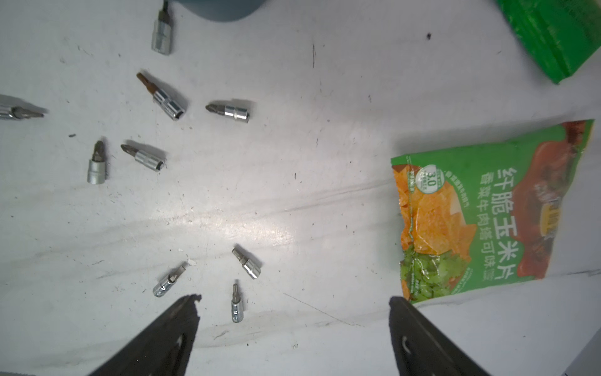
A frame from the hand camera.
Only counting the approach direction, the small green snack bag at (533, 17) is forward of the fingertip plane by 11.4 cm.
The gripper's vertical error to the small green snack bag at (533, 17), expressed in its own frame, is 12.1 cm up.
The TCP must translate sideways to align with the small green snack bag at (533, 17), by 16.1 cm right.
